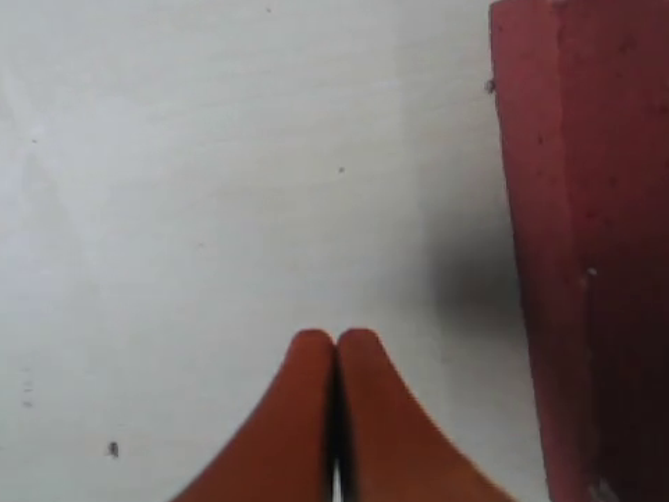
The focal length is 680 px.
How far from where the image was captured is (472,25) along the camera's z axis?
0.456ft

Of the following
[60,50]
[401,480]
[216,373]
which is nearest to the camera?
[401,480]

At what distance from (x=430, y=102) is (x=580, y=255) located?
5.5 cm

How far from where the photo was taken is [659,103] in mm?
94

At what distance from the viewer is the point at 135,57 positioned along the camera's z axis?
14.3cm

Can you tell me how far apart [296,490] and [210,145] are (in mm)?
92

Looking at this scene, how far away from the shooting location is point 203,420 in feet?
0.552

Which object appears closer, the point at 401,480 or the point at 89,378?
the point at 401,480

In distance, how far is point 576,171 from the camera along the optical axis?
9.8 centimetres

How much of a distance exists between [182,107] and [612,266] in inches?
3.62

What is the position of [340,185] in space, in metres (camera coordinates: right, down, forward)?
(0.001, -0.014, 0.150)

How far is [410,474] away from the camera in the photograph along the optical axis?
7.6 centimetres

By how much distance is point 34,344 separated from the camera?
16.4 centimetres

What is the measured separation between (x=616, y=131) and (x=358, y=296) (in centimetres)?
7.6

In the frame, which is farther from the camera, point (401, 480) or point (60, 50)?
point (60, 50)

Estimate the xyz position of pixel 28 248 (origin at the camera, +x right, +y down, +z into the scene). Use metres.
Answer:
(-0.070, -0.001, 0.157)

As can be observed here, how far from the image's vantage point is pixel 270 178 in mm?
150

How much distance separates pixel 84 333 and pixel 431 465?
0.109 meters

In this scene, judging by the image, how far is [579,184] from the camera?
9.9 cm

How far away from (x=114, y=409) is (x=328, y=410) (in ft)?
0.305

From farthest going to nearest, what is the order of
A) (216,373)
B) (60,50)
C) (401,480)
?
(216,373) > (60,50) > (401,480)

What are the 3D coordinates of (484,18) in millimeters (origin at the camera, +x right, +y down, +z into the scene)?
(31, -48, 138)
